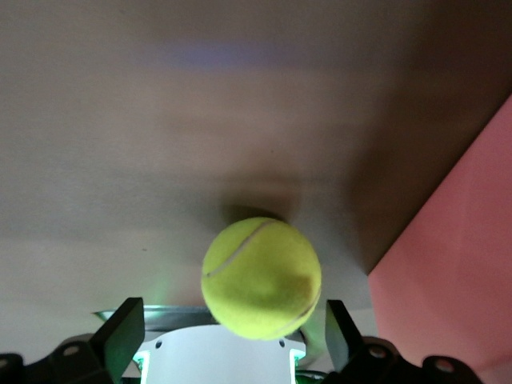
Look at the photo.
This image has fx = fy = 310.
| the yellow-green tennis ball - width | 0.061 m |
